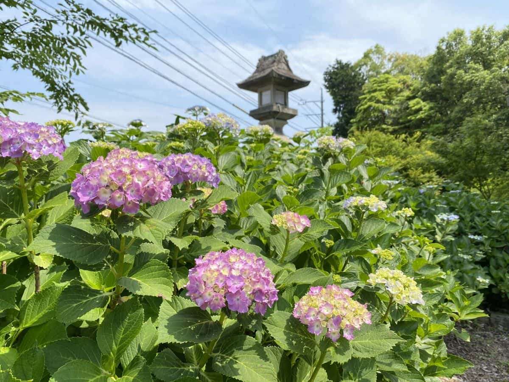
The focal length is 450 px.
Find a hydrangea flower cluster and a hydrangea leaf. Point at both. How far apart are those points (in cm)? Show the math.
Hydrangea flower cluster: pixel (120, 182), depth ~ 75.9 cm
Hydrangea leaf: pixel (70, 243), depth ~ 76.6 cm
Difference in the image plane ~ 13.7 cm
Depth difference = 76.6 - 75.9 = 0.7 cm
Total distance = sqrt(difference in the image plane**2 + depth difference**2) = sqrt(13.7**2 + 0.7**2) = 13.7 cm
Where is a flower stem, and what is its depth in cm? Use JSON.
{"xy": [26, 219], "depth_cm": 82.7}
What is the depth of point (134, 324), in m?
0.754
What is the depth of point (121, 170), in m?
0.761
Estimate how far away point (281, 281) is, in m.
0.855
